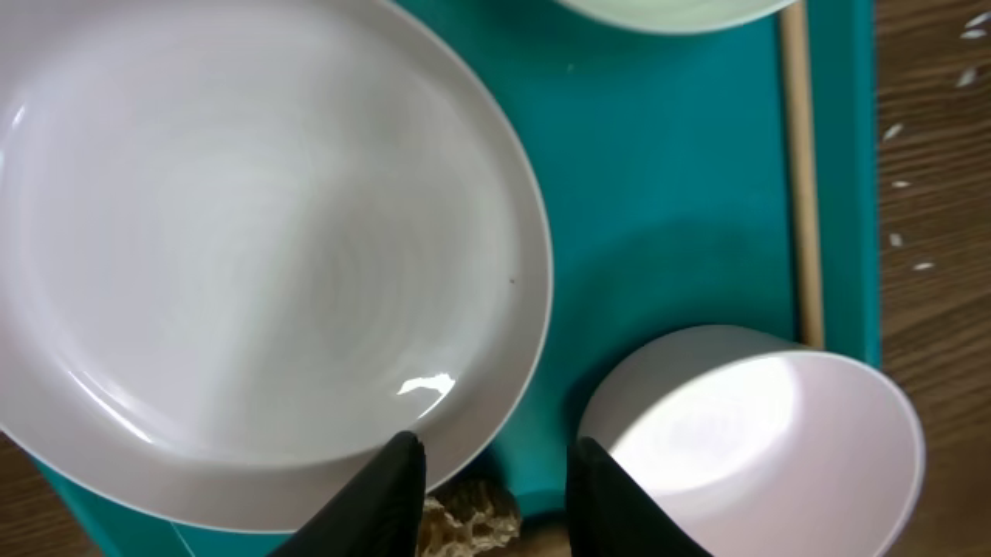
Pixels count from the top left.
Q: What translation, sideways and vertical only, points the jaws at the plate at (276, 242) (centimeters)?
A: Correction is 7.3 centimeters left and 1.0 centimeters up.
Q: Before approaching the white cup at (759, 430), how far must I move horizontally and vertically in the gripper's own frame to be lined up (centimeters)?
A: Move 11.4 centimeters right and 8.0 centimeters down.
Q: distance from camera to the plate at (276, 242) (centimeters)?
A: Maybe 16.7 centimeters.
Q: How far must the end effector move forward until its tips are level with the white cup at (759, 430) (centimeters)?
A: Still 9.4 centimeters.
